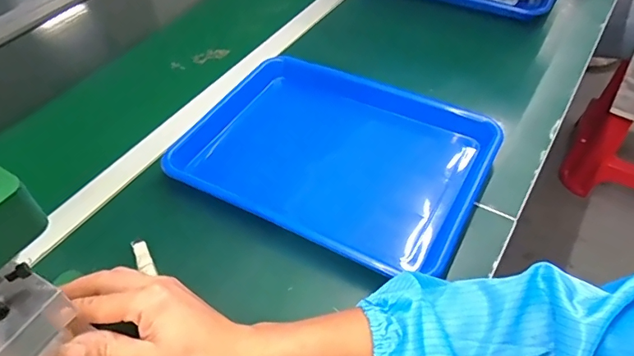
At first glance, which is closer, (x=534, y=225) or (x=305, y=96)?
(x=305, y=96)

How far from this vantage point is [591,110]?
1417 mm

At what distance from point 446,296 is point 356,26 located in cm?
63.4

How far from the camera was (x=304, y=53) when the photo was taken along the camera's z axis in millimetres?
893

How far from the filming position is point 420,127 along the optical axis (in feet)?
1.93

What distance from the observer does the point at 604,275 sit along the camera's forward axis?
1.31 meters

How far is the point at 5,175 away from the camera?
0.24m

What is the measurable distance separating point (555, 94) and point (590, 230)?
922mm

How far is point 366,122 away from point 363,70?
0.32 metres

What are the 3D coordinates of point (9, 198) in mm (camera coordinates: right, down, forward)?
(-155, 11, 238)

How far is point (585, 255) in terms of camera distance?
4.363ft

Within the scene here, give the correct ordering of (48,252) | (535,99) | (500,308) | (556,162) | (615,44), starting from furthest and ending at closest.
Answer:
(556,162)
(615,44)
(535,99)
(48,252)
(500,308)

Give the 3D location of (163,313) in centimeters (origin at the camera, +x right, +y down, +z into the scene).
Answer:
(-10.7, 9.5, 33.2)

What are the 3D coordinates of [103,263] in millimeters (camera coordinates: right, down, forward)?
(-217, 88, 484)

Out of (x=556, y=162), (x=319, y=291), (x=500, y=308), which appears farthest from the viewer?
(x=556, y=162)

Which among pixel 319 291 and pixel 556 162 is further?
pixel 556 162

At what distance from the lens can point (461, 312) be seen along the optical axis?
0.35m

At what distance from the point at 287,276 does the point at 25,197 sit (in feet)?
0.86

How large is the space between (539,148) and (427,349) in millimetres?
340

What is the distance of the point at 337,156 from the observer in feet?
1.89

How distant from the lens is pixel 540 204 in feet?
4.53

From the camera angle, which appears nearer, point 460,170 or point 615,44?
point 460,170

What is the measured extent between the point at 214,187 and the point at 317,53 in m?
0.47
